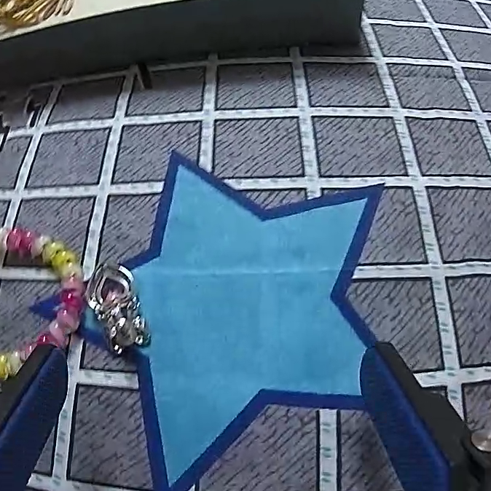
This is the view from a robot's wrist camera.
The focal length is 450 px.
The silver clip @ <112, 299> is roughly 1.6 centimeters across.
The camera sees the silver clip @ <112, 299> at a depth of 15.3 centimeters.
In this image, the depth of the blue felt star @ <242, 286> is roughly 15.4 centimeters.
